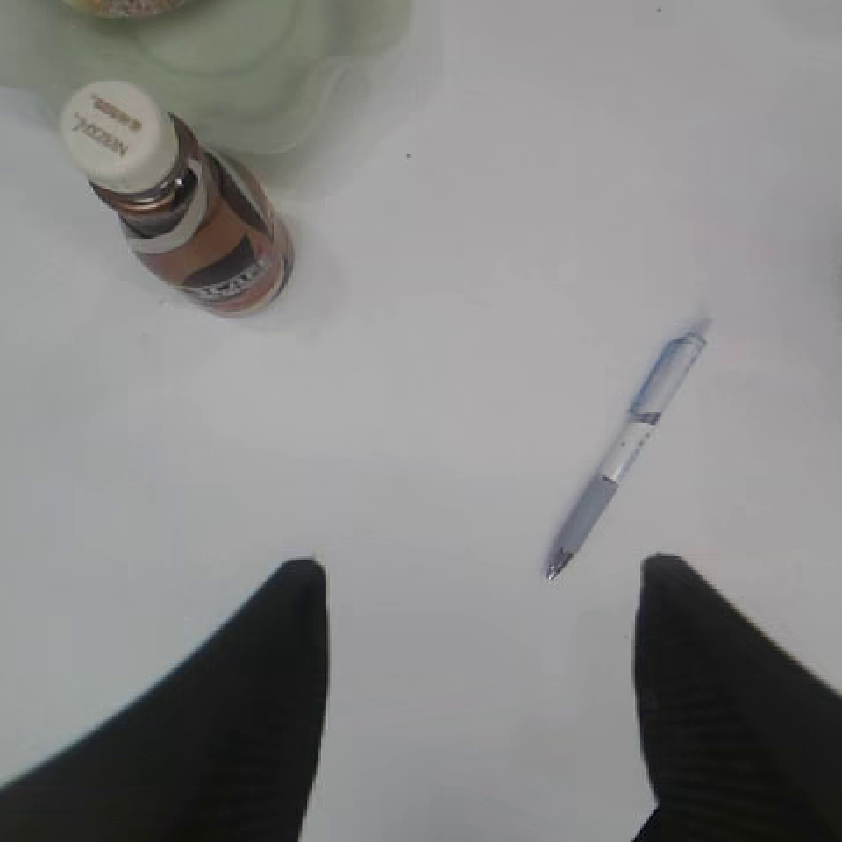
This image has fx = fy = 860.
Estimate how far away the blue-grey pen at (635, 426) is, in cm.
41.9
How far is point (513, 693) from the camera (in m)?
0.411
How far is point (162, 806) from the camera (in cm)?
6.5
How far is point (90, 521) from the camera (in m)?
0.414
